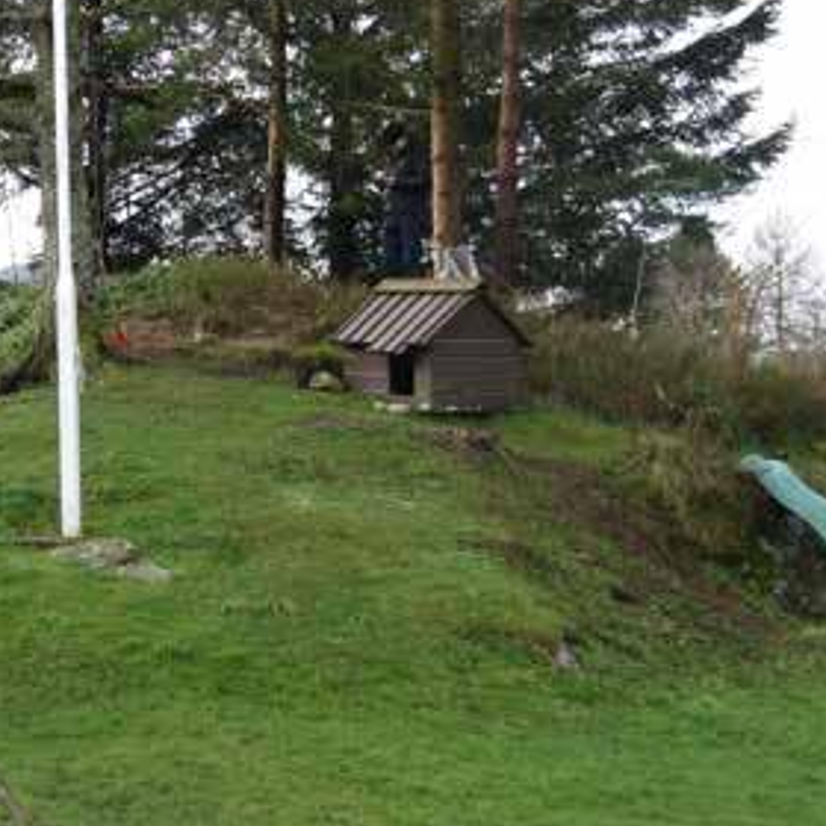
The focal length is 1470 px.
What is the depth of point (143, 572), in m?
9.430
